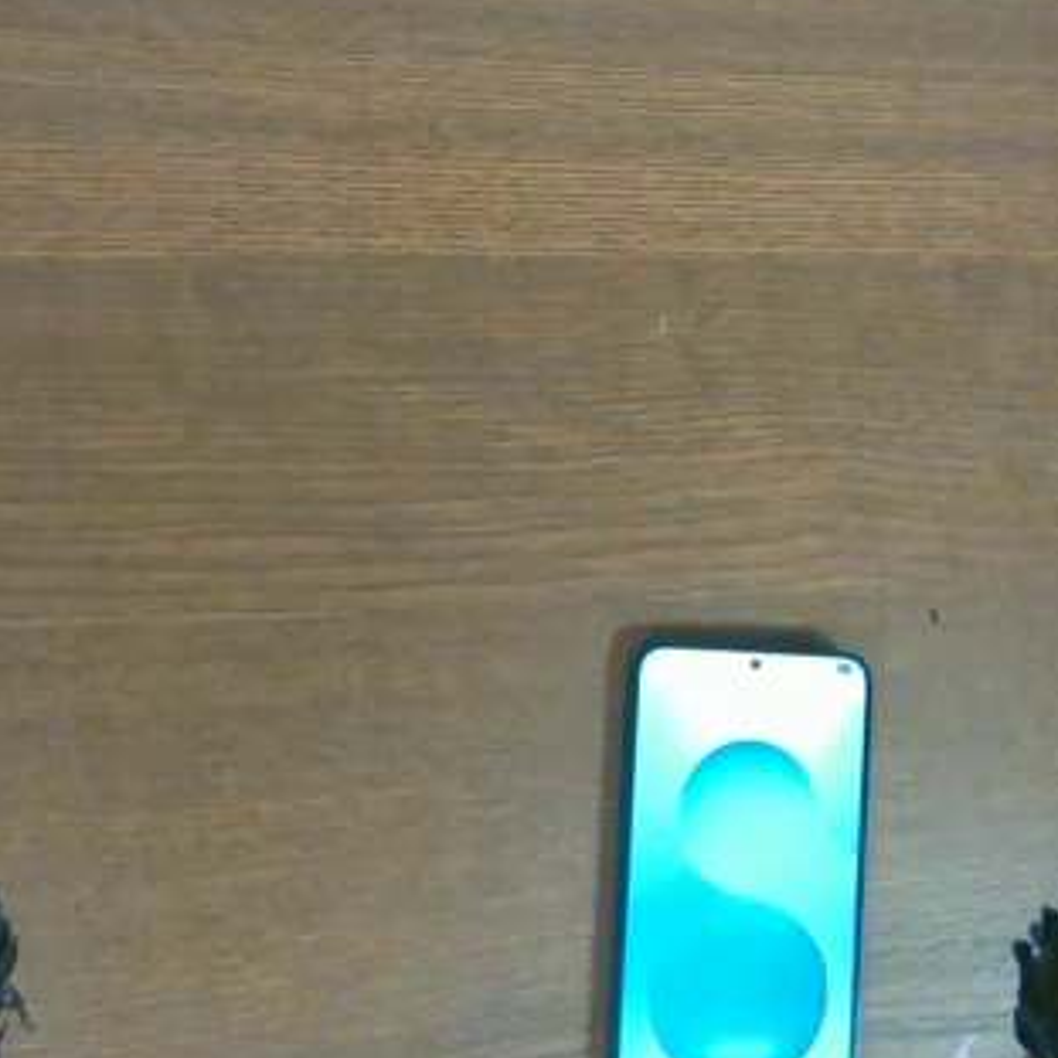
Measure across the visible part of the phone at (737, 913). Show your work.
Physical span ≈ 7.4 cm
Opposite edges: (621, 908), (858, 919)
Span in the image = sqrt((858 - 621)^2 + (919 - 908)^2) = 237 px
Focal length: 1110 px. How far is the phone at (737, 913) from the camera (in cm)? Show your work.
Depth = focal length * physical span / span in the image = 1110 * 7.4 / 237 = 34.7 cm
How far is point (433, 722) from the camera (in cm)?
32.5
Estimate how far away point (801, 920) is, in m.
0.332
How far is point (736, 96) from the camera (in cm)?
35.6
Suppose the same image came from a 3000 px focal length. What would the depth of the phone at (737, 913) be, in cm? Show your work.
Depth = focal length * physical span / span in the image = 3000 * 7.4 / 237 = 93.7 cm
